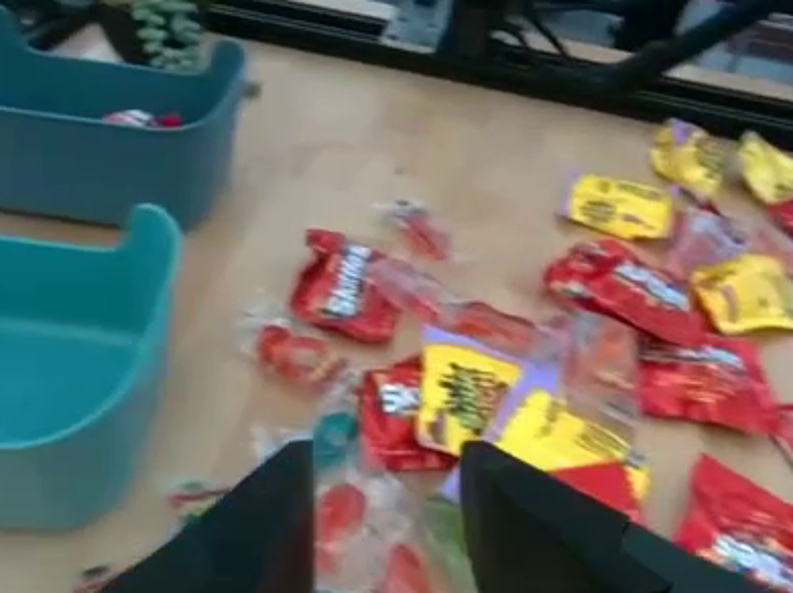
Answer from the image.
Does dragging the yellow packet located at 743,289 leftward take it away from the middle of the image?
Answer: No.
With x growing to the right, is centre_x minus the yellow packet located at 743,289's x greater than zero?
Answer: No.
